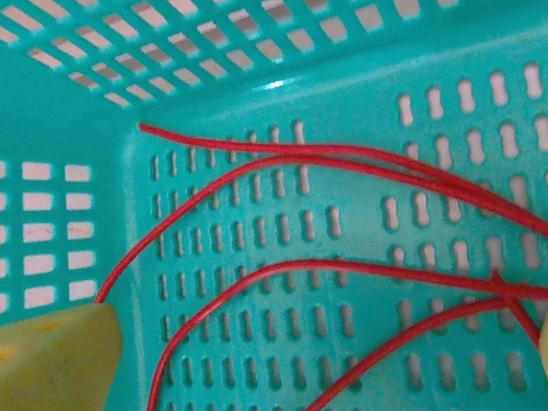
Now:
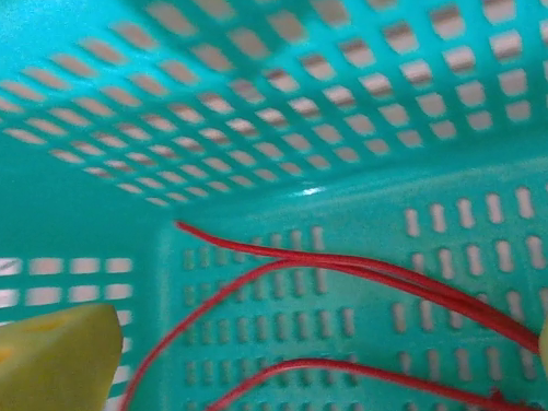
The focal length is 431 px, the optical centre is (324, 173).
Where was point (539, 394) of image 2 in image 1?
[543, 281]
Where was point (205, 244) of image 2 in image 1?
[174, 148]
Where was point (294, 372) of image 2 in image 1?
[277, 277]
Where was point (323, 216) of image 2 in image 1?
[305, 108]
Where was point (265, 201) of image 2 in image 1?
[240, 95]
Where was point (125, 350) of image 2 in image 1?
[88, 264]
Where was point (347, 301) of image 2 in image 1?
[333, 199]
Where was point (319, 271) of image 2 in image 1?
[303, 170]
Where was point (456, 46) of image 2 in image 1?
out of view
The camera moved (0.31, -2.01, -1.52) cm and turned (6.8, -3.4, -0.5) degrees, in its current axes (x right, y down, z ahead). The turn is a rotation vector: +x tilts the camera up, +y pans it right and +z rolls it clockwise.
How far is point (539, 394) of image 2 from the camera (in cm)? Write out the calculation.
Match in image 1: (543, 281)
Lens distortion: small
Corrected for the turn = (543, 281) rotated by (-6.8, 3.4, 0.5) degrees = (584, 344)
Parallax in y = 344 - 394 = -50 px
Pixels from centre = 344 - 173 = 171 px
Depth = (focal length * move down - pixels from centre * move ahead) / parallax = (431 * (-2.01) - 171 * (-1.52)) / (-50) = (-866.31 - (-259.92)) / (-50) = -606.39 / (-50) = 12.1 cm
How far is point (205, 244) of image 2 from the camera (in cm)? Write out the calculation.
Match in image 1: (174, 148)
Lens distortion: small
Corrected for the turn = (174, 148) rotated by (-6.8, 3.4, 0.5) degrees = (202, 198)
Parallax in y = 198 - 244 = -46 px
Pixels from centre = 198 - 173 = 25 px
Depth = (focal length * move down - pixels from centre * move ahead) / parallax = (431 * (-2.01) - 25 * (-1.52)) / (-46) = (-866.31 - (-38)) / (-46) = -828.31 / (-46) = 18.0 cm
